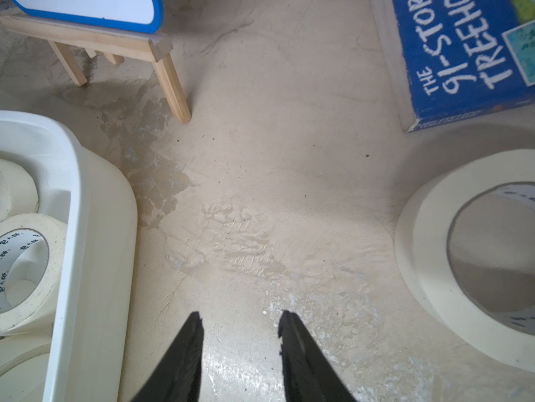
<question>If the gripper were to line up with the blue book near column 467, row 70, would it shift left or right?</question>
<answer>Right.</answer>
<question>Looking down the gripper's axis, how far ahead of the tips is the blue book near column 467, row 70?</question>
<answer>Roughly 11.7 cm.</answer>
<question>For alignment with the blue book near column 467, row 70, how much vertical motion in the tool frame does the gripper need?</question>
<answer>Up 9.3 cm.</answer>
